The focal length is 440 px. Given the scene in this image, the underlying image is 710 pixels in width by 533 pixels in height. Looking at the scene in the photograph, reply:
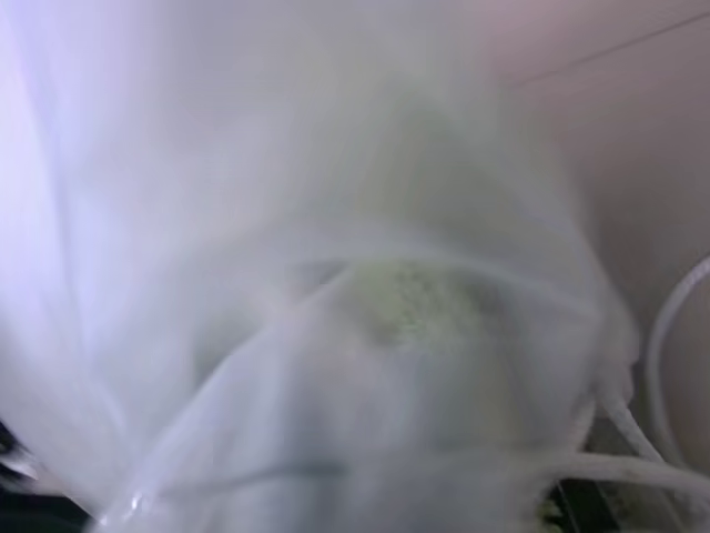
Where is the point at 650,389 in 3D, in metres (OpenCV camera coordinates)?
(0.083, 0.034, 0.120)

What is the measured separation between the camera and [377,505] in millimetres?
100

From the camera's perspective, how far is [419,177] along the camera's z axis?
142 millimetres

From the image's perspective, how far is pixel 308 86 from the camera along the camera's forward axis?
0.161 metres

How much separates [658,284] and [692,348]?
0.017 meters

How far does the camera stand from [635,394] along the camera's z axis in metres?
0.129

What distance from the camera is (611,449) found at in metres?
0.116

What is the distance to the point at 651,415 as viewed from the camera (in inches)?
4.70

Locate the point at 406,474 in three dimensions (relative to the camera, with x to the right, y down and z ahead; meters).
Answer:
(0.014, 0.053, 0.112)

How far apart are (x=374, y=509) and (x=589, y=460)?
5.2cm

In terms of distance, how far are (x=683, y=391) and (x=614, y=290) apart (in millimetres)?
33

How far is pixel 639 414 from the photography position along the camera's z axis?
4.85 inches

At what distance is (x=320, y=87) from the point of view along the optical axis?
0.161 m
